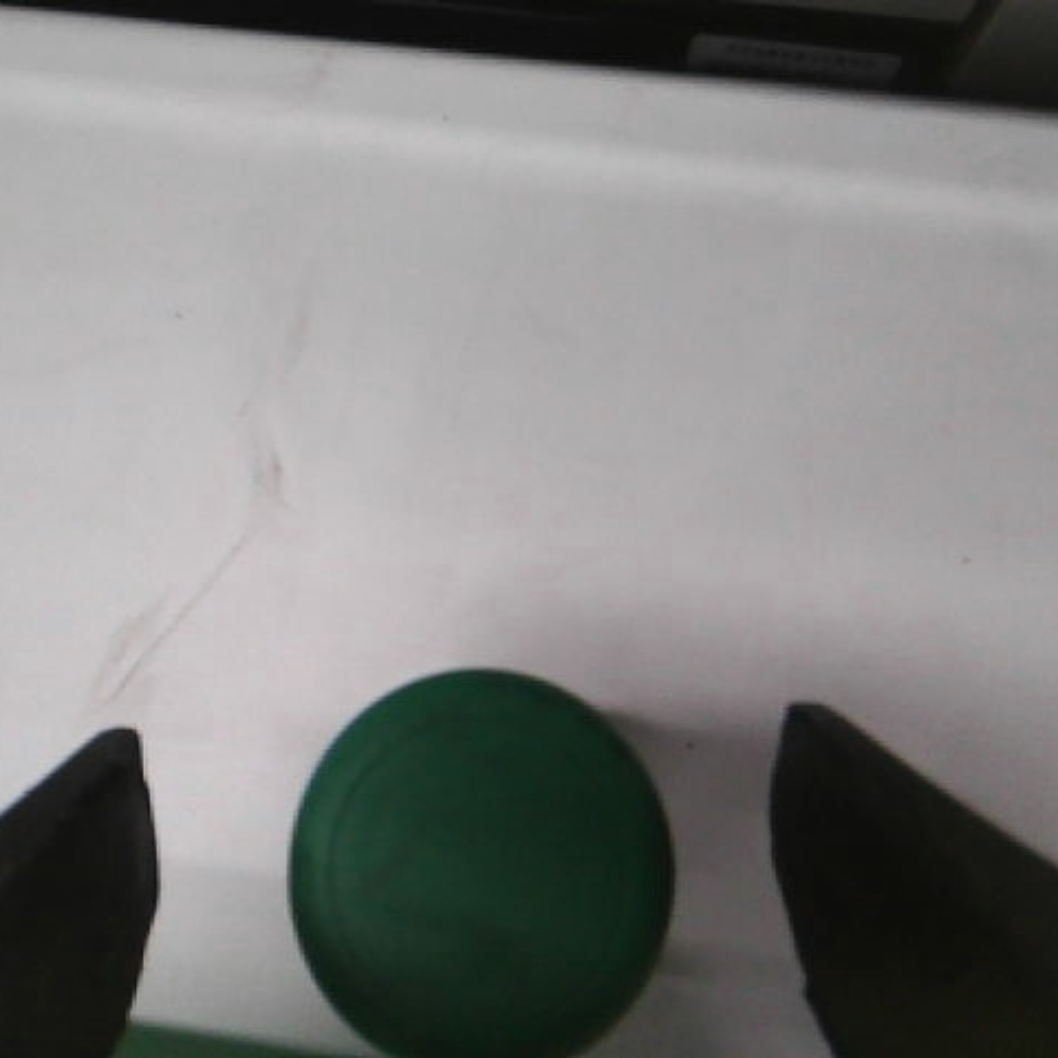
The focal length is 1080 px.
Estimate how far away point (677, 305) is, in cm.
20.3
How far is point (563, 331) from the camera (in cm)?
20.2
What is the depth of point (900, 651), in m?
0.187
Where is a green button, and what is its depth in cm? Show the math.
Position in the image: (483, 849)
Opposite edges: (292, 864), (671, 864)
Span in pixels = 671 - 292 = 379 px
True span ≈ 3.7 cm
Distance = focal length × true span / span in pixels = 1080 × 3.7 / 379 = 10.5 cm
